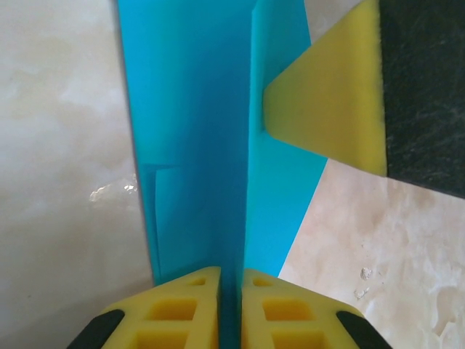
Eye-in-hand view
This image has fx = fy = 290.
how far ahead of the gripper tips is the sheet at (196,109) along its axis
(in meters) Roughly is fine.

0.03 m ahead.

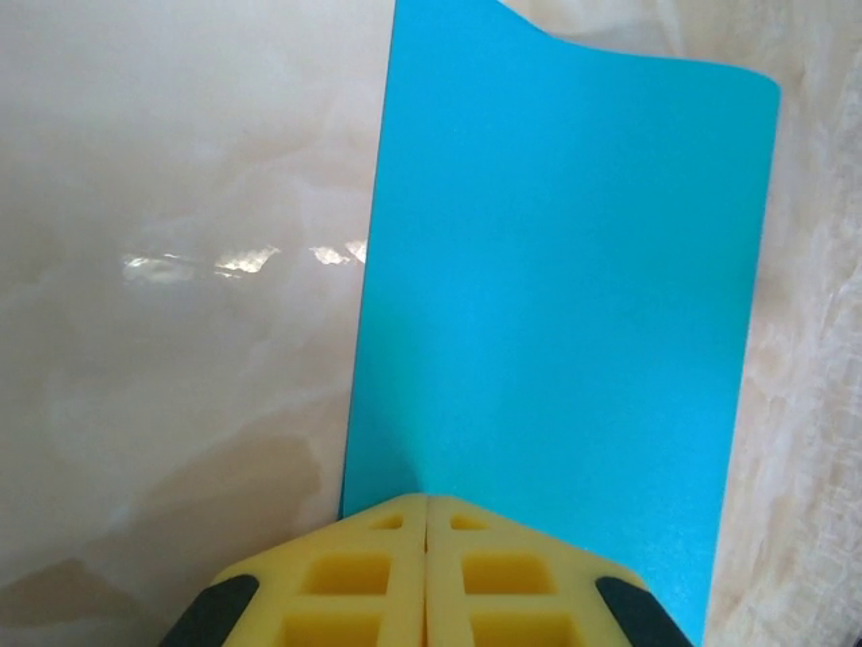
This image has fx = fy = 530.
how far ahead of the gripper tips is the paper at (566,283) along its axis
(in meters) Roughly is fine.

0.03 m ahead.

